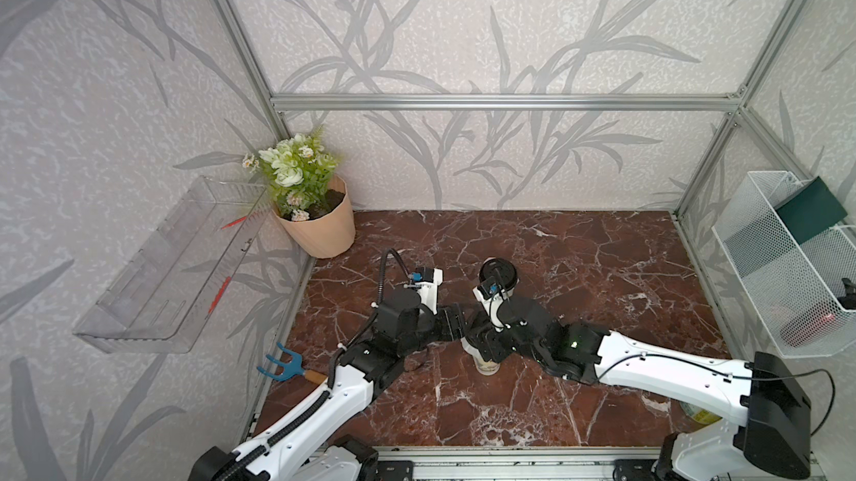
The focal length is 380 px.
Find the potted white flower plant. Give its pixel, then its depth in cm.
(312, 201), 104.2 cm
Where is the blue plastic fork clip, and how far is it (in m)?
(293, 368), 0.902 m
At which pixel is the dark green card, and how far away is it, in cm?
(812, 210), 73.9 cm
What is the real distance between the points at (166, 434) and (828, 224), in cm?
126.3
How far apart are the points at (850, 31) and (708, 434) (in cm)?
77.5
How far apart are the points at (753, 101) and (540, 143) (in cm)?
53.1
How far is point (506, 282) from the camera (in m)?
0.857
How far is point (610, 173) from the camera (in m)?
1.172
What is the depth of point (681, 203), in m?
1.236
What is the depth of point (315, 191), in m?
0.997
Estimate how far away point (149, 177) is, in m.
0.648
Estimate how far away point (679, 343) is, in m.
0.940
